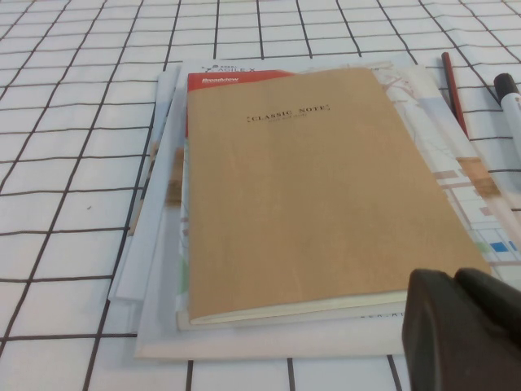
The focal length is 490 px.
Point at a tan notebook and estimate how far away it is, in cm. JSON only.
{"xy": [319, 205], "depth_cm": 26.8}
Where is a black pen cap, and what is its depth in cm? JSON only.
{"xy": [505, 85], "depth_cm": 40.5}
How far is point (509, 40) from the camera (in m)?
0.499
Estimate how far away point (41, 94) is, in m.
0.453
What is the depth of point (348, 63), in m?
0.476
